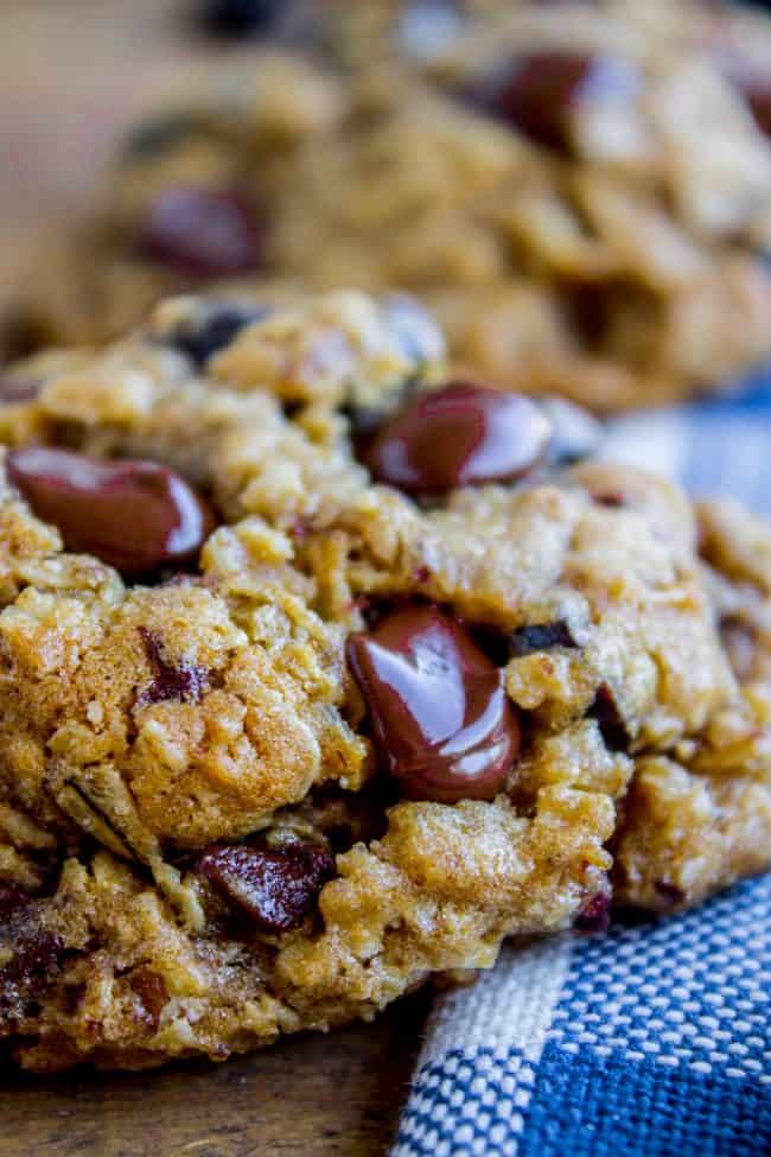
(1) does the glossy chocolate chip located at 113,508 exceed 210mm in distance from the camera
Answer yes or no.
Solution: No.
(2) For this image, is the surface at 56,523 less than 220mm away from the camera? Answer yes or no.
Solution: Yes.
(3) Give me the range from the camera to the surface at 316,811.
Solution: Depth: 112mm.
